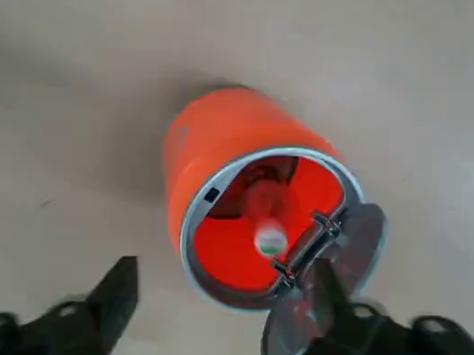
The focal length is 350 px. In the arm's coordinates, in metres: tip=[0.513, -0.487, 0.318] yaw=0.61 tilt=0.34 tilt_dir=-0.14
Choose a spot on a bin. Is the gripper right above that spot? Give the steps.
Bin: pixel (226, 159)
Going straight down, the gripper lands at: (193, 154)
Gap right in the picture: about 0.022 m
Gap up in the picture: about 0.007 m
Picture right, in the arm's axes = (cos(yaw), sin(yaw)) = (cos(0.61), sin(0.61)) = (0.820, 0.573)
Picture up, in the arm's axes = (-sin(yaw), cos(yaw)) = (-0.573, 0.820)
Move = gap right * picture right + gap up * picture up = 0.022 * (0.820, 0.573) + 0.007 * (-0.573, 0.820) = (0.014, 0.018) m
Target = tip + move = (0.513, -0.487) + (0.014, 0.018) = (0.527, -0.469) m
Length of the move = sqrt(0.014^2 + 0.018^2) = 0.023 m
Lined up (within 0.02 m)? 0.023 >= 0.02, so no
